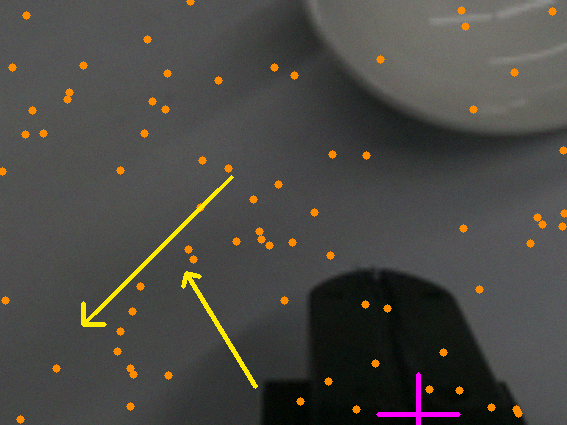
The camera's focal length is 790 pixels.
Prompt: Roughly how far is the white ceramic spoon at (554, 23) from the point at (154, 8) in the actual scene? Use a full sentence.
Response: The white ceramic spoon at (554, 23) and the point at (154, 8) sit about 71 millimeters from each other.

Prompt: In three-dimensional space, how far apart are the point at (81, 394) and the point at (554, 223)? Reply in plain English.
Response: Straight-line distance, the point at (81, 394) to the point at (554, 223): 78 millimeters.

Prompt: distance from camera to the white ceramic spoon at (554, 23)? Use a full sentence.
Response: Judging by eye, the white ceramic spoon at (554, 23) is 135 millimeters from the camera.

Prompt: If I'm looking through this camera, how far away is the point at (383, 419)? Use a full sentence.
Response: Measured from the camera, the point at (383, 419) is 73 millimeters away.

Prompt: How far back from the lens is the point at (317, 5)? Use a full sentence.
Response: The camera sees the point at (317, 5) at a depth of 119 millimeters.

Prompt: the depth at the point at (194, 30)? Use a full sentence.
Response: In this image, the depth of the point at (194, 30) is roughly 147 millimeters.

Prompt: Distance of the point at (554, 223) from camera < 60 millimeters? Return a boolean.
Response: false

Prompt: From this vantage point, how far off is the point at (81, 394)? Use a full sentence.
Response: Relative to the camera, the point at (81, 394) sits at a depth of 113 millimeters.

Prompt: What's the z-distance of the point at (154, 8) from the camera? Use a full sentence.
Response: The scene depth at the point at (154, 8) is 150 millimeters.

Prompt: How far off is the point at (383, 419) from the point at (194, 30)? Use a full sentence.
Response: The distance separating the point at (194, 30) and the point at (383, 419) is roughly 94 millimeters.

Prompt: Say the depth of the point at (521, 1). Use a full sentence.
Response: The distance between the camera and the point at (521, 1) comes out to 136 millimeters.

